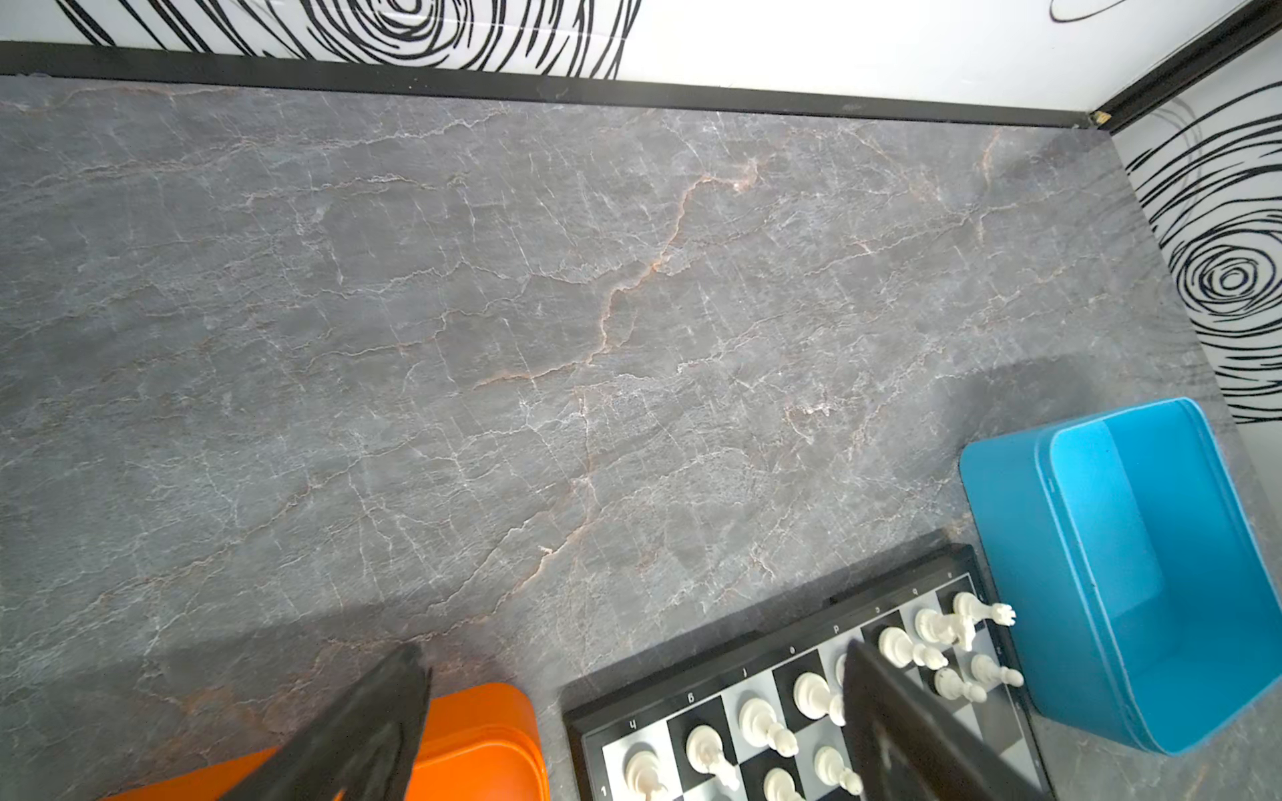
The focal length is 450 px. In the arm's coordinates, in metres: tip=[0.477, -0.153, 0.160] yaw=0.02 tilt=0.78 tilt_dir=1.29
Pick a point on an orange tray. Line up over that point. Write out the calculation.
Orange tray: at (478, 760)
Going straight down, the gripper lands at: (550, 591)
Gap right in the image ≈ -0.030 m
Gap up in the image ≈ -0.046 m
Image right, in the arm's axes = (cos(yaw), sin(yaw)) = (cos(0.02), sin(0.02)) = (1.000, 0.020)
Image up, in the arm's axes = (-sin(yaw), cos(yaw)) = (-0.020, 1.000)
Move = gap right × image right + gap up × image up = -0.030 × (1.000, 0.020) + (-0.046) × (-0.020, 1.000) = (-0.029, -0.047) m
Target = tip + move = (0.477, -0.153) + (-0.029, -0.047) = (0.448, -0.200) m
Distance to move = √((-0.029)² + (-0.047)²) = 0.055 m
Lined up before moving (within 0.02 m)? 0.055 ≥ 0.02, so no
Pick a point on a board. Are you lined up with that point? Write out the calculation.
Board: at (648, 715)
Going straight down, the gripper lands at: (550, 591)
Gap right in the image ≈ 0.048 m
Gap up in the image ≈ -0.053 m
Image right, in the arm's axes = (cos(yaw), sin(yaw)) = (cos(0.02), sin(0.02)) = (1.000, 0.020)
Image up, in the arm's axes = (-sin(yaw), cos(yaw)) = (-0.020, 1.000)
Move = gap right × image right + gap up × image up = 0.048 × (1.000, 0.020) + (-0.053) × (-0.020, 1.000) = (0.049, -0.052) m
Target = tip + move = (0.477, -0.153) + (0.049, -0.052) = (0.526, -0.205) m
Distance to move = √(0.049² + (-0.052)²) = 0.071 m
Lined up (within 0.02 m)? 0.071 ≥ 0.02, so no
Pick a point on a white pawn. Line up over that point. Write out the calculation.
White pawn: at (763, 729)
Going straight down, the gripper lands at: (550, 591)
Gap right in the image ≈ 0.103 m
Gap up in the image ≈ -0.060 m
Image right, in the arm's axes = (cos(yaw), sin(yaw)) = (cos(0.02), sin(0.02)) = (1.000, 0.020)
Image up, in the arm's axes = (-sin(yaw), cos(yaw)) = (-0.020, 1.000)
Move = gap right × image right + gap up × image up = 0.103 × (1.000, 0.020) + (-0.060) × (-0.020, 1.000) = (0.104, -0.058) m
Target = tip + move = (0.477, -0.153) + (0.104, -0.058) = (0.581, -0.211) m
Distance to move = √(0.104² + (-0.058)²) = 0.119 m
Lined up before moving (within 0.02 m)? 0.119 ≥ 0.02, so no
